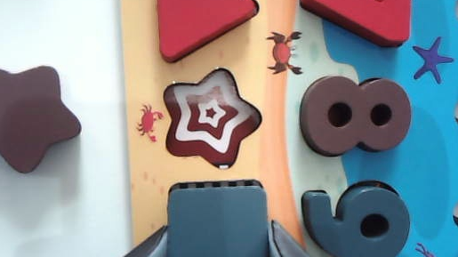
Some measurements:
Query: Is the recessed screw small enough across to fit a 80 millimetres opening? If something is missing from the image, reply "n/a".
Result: n/a
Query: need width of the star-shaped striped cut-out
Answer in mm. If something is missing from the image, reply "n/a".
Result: 33 millimetres
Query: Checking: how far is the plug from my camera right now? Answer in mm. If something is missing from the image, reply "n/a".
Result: n/a
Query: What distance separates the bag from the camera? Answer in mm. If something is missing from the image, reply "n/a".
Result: n/a
